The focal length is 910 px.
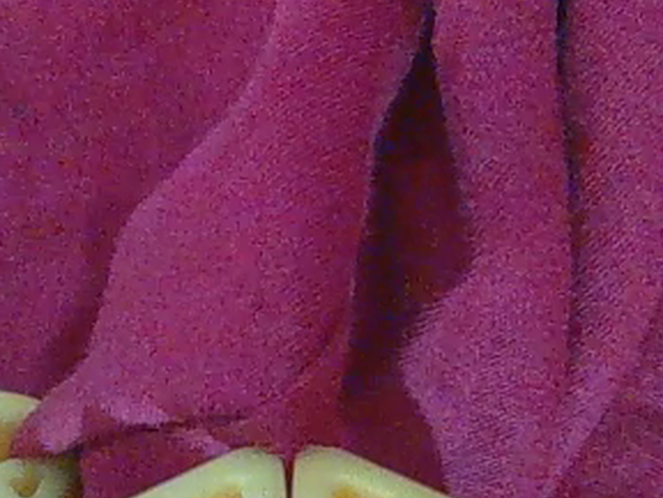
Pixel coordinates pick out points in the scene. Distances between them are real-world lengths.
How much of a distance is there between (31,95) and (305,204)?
77mm

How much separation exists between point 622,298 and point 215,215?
55 mm

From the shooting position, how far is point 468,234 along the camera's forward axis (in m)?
0.130

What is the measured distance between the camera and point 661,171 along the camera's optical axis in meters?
0.117

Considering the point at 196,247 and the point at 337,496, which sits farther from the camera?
the point at 196,247

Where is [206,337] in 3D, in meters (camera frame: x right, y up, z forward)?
(-0.017, -0.012, 0.122)

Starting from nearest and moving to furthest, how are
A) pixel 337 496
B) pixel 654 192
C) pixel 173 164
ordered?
pixel 337 496 < pixel 654 192 < pixel 173 164

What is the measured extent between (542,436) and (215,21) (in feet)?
0.282

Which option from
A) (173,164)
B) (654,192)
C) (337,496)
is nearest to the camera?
(337,496)

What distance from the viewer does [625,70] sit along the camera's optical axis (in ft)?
0.376

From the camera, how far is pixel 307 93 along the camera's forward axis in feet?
0.397

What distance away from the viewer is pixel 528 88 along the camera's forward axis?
0.119 meters

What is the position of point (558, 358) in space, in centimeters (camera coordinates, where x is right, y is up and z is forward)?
(3.0, -1.4, 12.4)

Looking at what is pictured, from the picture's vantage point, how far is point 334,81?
12.2 cm

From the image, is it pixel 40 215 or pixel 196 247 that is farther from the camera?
pixel 40 215

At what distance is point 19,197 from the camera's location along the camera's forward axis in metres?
0.176

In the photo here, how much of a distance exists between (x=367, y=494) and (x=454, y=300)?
0.052m

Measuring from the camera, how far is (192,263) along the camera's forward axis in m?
0.126

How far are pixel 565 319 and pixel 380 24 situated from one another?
4.7cm

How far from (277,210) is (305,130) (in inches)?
0.45

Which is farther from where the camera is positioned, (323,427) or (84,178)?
(84,178)

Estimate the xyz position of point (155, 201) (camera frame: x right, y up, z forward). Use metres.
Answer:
(-0.026, 0.007, 0.134)

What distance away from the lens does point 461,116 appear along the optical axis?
4.85 inches
